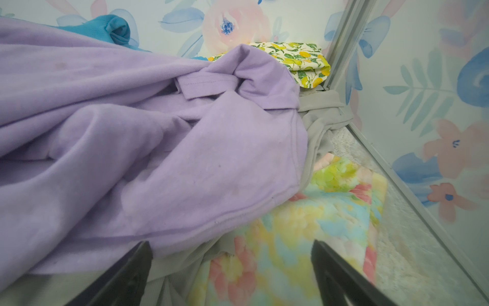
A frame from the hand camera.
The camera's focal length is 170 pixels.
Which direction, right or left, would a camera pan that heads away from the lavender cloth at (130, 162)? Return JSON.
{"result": "right"}
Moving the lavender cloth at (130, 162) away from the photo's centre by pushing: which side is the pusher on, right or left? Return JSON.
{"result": "right"}
